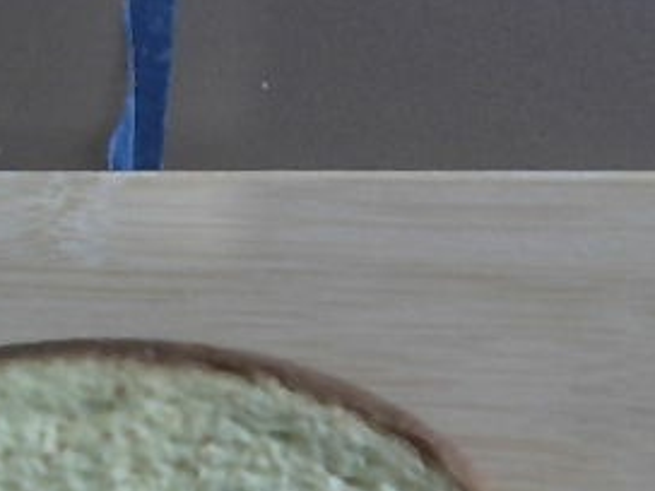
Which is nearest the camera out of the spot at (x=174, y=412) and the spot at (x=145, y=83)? The spot at (x=174, y=412).
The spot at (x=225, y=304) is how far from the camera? 7.2 in.
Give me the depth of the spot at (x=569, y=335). 6.7 in.
